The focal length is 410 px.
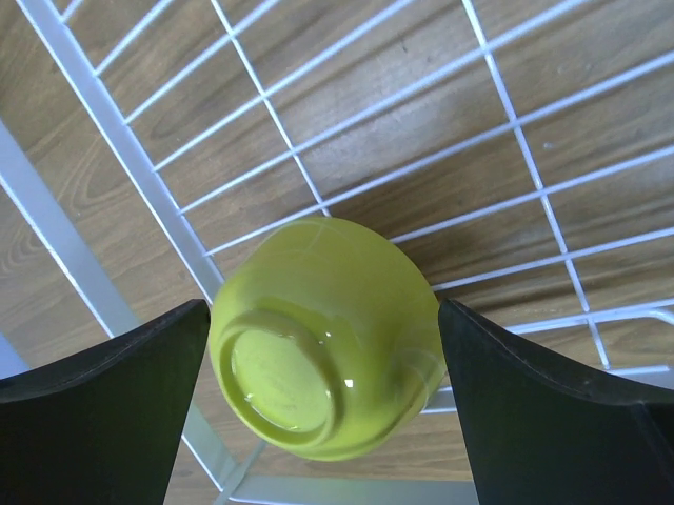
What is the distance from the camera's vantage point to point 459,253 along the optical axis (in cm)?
21.6

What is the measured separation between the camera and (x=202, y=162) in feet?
0.849

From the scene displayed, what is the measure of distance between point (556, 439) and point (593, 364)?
173 millimetres

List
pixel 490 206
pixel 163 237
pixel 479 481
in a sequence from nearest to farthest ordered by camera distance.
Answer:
1. pixel 479 481
2. pixel 490 206
3. pixel 163 237

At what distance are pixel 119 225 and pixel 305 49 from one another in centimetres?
20.8

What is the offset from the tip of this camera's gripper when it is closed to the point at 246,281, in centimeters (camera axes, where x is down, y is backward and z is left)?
(-0.9, -1.7, 3.1)

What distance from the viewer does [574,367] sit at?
8.5 cm

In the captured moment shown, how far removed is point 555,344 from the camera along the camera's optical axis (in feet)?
0.707

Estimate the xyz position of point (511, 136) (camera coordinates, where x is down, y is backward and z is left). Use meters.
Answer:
(-0.054, -0.182, -0.076)

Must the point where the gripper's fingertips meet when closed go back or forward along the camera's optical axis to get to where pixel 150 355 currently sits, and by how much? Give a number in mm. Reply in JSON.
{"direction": "back", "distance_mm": 43}

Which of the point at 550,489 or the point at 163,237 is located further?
the point at 163,237

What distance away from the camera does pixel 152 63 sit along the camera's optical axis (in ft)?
0.794

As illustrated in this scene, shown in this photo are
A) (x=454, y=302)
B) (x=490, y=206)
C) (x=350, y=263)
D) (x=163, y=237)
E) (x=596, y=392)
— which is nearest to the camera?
(x=596, y=392)

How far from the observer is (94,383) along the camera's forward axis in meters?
0.082

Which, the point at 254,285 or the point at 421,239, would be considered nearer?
the point at 254,285

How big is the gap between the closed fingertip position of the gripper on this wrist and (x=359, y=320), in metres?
0.014

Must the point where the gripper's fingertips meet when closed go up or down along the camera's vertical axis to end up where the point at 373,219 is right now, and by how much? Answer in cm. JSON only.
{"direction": "up", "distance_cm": 4.0}

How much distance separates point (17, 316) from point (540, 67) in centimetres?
55.7

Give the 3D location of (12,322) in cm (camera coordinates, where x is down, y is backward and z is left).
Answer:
(7.6, -47.6, 38.2)

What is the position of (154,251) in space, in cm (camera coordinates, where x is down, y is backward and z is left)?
(-0.4, -31.5, 14.2)

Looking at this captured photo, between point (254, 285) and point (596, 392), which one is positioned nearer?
point (596, 392)

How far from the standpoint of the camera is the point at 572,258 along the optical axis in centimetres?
19.3

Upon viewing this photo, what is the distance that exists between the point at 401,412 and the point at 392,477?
189 mm

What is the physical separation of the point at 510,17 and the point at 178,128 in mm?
192

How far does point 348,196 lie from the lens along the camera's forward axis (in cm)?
22.8

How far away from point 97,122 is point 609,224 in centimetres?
24.5

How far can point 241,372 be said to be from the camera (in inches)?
6.85
